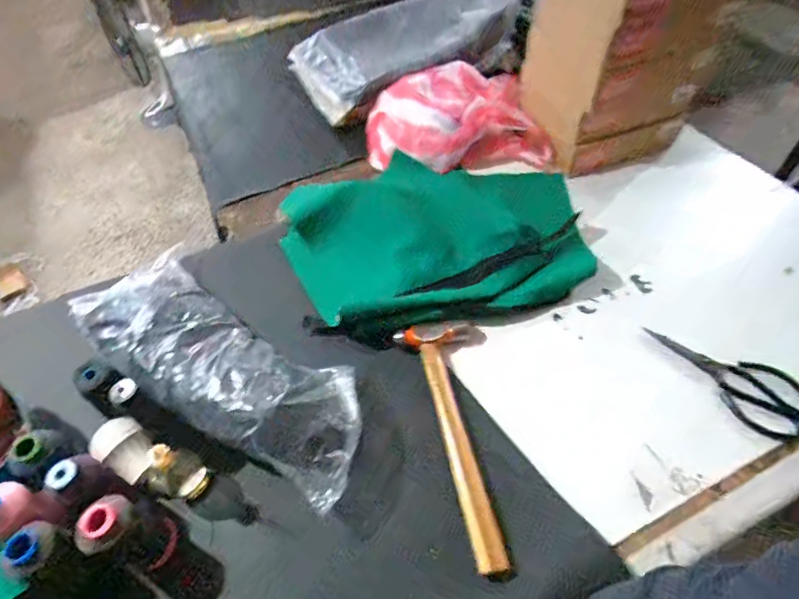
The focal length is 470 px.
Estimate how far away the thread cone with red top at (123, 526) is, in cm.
51.1
